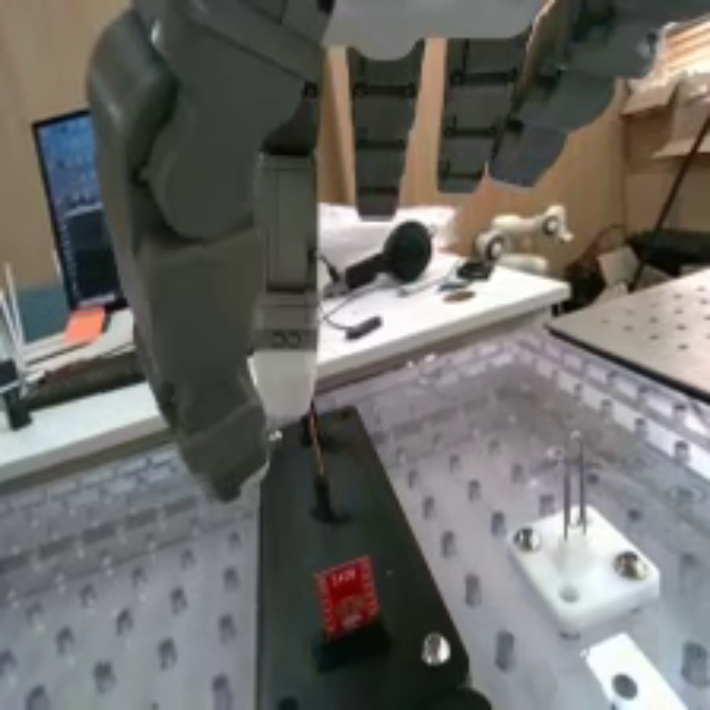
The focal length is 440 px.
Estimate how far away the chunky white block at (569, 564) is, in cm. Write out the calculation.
Physical size ≈ 3.9 cm
Edge pixels: (536, 591), (614, 530)
Size in pixels = √((614 − 536)² + (591 − 530)²) = 99 px
Depth = focal length × physical size ÷ size in pixels = 440 × 3.9 ÷ 99 = 17.3 cm
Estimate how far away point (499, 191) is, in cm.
275.2
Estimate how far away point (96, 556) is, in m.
0.24
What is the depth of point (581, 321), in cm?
38.5
